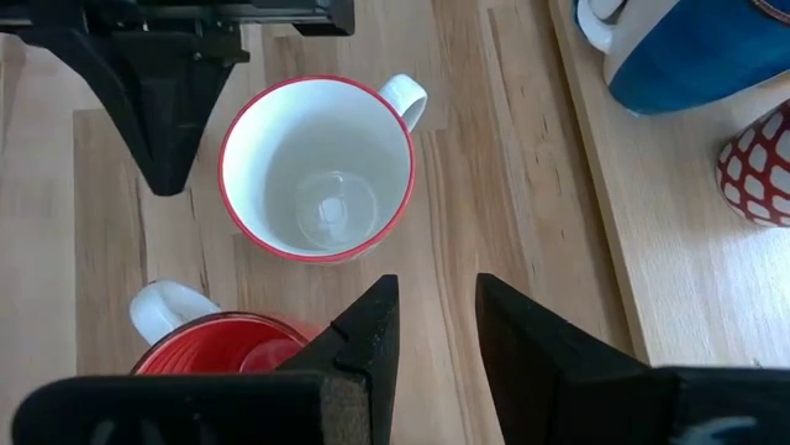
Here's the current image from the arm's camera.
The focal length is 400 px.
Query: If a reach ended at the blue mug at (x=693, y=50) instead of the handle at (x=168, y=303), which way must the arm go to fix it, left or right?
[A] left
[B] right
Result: A
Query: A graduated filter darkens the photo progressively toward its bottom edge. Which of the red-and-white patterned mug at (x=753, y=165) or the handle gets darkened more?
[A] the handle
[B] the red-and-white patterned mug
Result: A
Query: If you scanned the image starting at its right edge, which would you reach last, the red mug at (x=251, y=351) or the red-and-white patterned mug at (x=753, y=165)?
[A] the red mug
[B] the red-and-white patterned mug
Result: A
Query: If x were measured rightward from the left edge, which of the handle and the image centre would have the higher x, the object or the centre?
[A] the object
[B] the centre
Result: B
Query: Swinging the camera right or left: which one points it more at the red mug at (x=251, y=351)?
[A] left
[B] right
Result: A
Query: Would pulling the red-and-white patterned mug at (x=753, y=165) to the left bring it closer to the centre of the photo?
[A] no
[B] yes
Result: B
